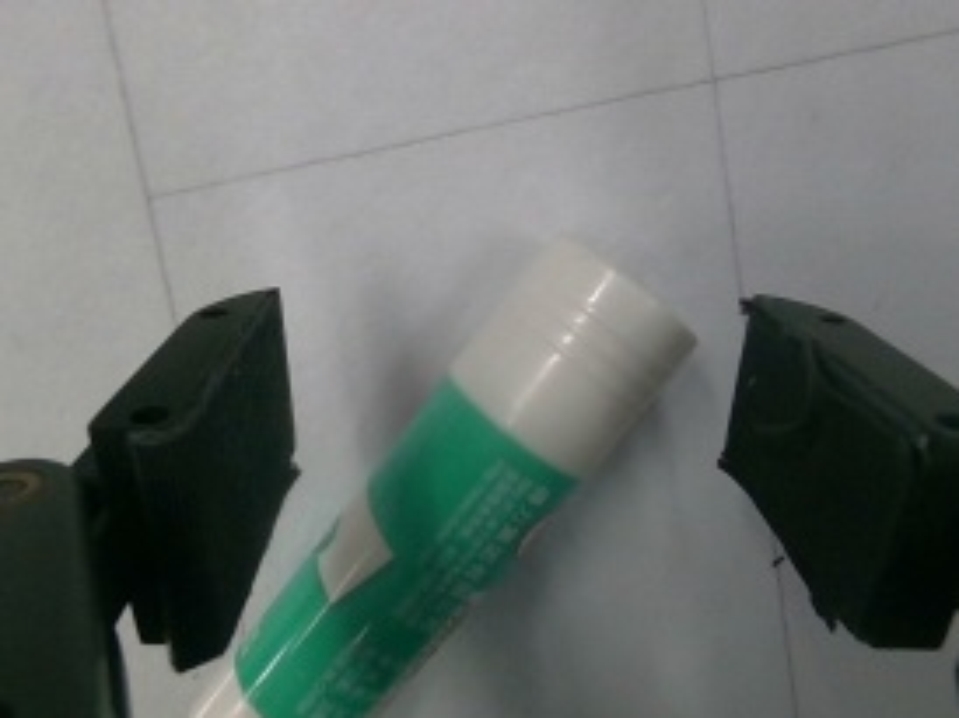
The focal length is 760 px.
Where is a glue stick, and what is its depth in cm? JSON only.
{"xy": [561, 369], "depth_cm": 10.2}
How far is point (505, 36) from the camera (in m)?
0.118
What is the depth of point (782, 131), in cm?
11.5
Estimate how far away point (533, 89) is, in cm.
11.9
